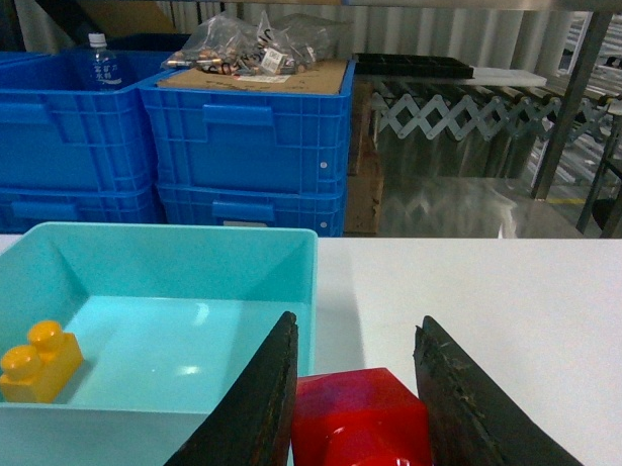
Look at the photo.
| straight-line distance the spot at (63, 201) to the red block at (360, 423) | 0.71 m. |
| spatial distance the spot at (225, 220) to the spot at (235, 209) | 0.04 m. |
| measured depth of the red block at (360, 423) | 0.08 m. |
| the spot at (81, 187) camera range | 0.65 m. |
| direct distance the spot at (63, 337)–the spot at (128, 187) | 0.33 m. |
